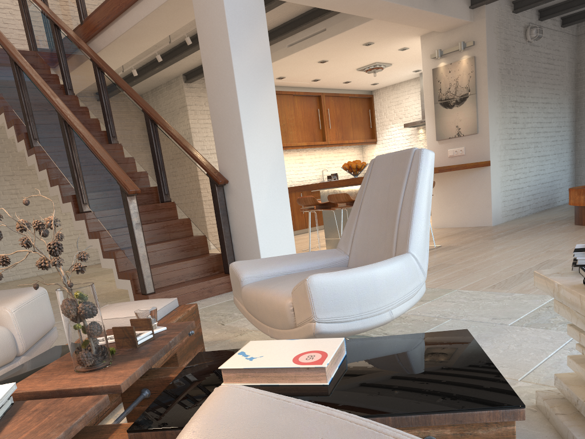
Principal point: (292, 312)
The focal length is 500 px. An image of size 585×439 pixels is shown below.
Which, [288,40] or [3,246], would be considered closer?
[288,40]

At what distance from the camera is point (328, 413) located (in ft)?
2.60

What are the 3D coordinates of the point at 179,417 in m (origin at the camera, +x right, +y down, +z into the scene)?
(-0.29, 0.27, 1.28)

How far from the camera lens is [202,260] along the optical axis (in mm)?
4883

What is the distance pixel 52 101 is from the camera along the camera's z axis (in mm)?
4713

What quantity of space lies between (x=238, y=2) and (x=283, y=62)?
3803 millimetres

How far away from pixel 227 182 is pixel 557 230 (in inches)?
159

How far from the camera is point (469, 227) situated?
738cm

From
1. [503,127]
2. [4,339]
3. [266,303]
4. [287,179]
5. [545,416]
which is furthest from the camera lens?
[287,179]

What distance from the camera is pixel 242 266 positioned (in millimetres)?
2754

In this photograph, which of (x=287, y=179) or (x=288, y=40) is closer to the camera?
(x=288, y=40)

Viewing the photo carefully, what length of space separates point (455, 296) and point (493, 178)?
14.4 feet

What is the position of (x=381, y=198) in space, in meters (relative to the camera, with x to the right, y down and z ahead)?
(0.47, -0.60, 2.64)

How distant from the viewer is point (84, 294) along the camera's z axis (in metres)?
1.56

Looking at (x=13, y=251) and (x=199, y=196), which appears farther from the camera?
(x=13, y=251)

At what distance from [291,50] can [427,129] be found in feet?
7.71

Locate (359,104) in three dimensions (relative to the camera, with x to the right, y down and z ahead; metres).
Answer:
(1.50, -4.63, 11.11)

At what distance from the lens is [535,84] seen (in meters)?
7.76

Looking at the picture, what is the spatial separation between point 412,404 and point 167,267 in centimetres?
380

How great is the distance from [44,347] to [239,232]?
7.58 ft

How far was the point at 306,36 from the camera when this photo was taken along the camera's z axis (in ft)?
23.4

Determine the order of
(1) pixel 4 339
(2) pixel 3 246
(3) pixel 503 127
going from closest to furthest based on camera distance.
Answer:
1. (1) pixel 4 339
2. (3) pixel 503 127
3. (2) pixel 3 246

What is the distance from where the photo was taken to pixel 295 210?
9.80 metres
